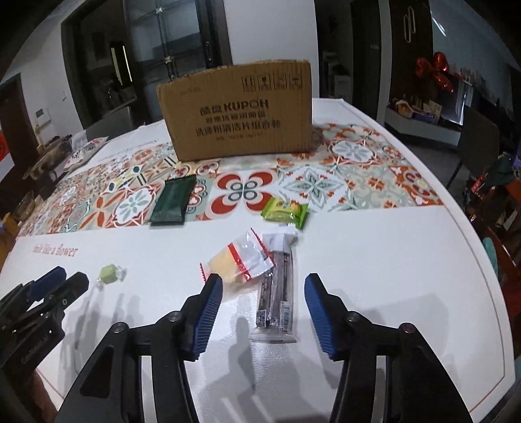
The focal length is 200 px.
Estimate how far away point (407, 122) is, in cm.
153.4
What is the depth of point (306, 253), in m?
0.18
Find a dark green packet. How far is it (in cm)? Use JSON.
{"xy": [172, 201], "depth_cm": 24.3}
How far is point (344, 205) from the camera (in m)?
0.22
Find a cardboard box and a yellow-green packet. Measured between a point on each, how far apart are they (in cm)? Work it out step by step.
Cardboard box: at (252, 107), depth ≈ 25.4 cm
Yellow-green packet: at (277, 210), depth ≈ 21.0 cm
Difference in the image plane ≈ 15.6 cm
Depth difference = 25.4 - 21.0 = 4.4 cm
Straight-line distance = sqrt(difference in the image plane^2 + depth difference^2) = sqrt(15.6^2 + 4.4^2) = 16.2 cm
